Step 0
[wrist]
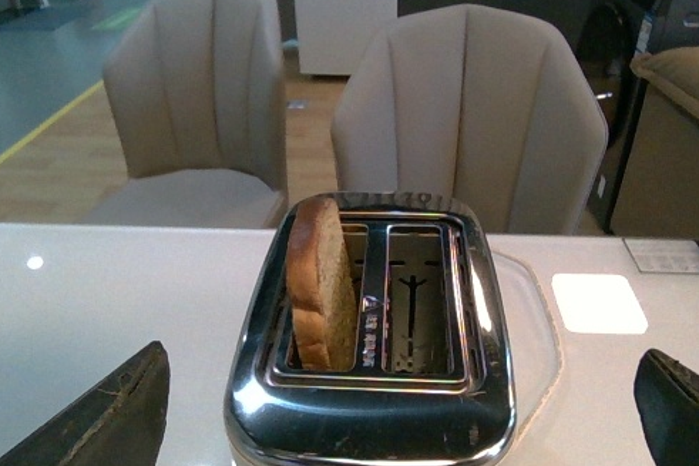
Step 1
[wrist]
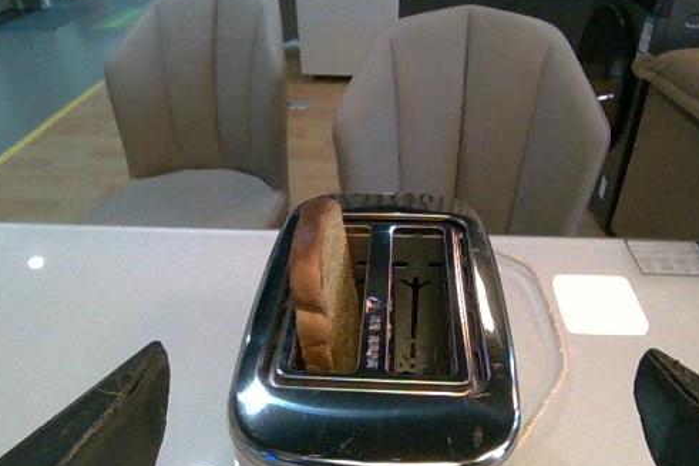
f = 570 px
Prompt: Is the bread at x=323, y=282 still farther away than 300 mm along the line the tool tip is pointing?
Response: No.

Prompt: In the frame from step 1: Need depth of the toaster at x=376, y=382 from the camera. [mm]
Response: Roughly 292 mm.

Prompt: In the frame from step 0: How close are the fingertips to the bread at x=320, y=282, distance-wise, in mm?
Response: Roughly 231 mm.

